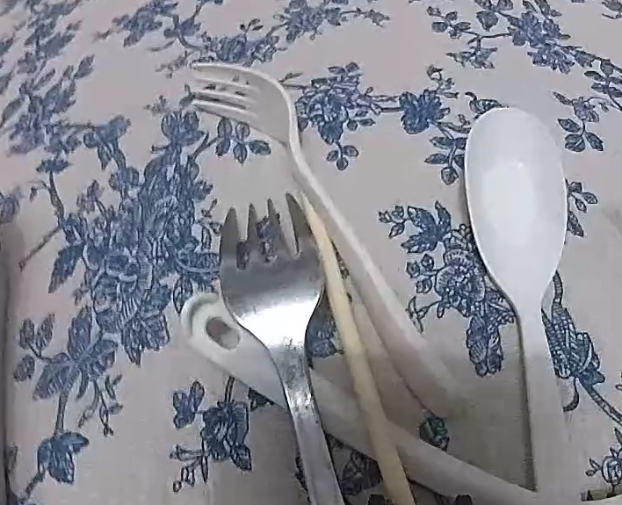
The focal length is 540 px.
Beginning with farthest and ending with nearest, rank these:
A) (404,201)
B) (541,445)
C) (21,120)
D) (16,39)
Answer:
(16,39), (21,120), (404,201), (541,445)

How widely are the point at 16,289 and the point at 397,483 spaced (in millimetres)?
144

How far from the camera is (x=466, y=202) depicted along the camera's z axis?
165 mm

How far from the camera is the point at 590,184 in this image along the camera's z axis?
173mm

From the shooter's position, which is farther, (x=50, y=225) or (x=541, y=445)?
(x=50, y=225)

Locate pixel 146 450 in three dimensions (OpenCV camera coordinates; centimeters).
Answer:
(-4.6, 5.0, 13.5)

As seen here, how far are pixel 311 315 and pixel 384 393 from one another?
0.092 feet

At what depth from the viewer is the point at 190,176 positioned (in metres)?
0.19

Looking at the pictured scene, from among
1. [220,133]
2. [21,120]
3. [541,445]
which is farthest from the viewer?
[21,120]

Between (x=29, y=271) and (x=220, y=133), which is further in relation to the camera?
(x=220, y=133)

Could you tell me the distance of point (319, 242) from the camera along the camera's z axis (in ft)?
0.53

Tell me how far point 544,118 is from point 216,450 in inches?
6.57

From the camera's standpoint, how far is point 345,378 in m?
0.14

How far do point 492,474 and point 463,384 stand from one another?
0.090 feet

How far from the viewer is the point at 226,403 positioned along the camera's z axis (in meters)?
0.14

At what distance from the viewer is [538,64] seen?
21.5 cm

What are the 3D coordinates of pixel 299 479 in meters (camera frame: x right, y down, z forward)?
(-0.004, 0.056, 0.127)

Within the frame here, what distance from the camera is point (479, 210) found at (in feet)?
0.53

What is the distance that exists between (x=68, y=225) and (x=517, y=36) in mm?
206

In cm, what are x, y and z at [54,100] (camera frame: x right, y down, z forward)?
(-12.4, -7.8, 23.3)

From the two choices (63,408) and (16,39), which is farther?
(16,39)

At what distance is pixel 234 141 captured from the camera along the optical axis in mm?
197
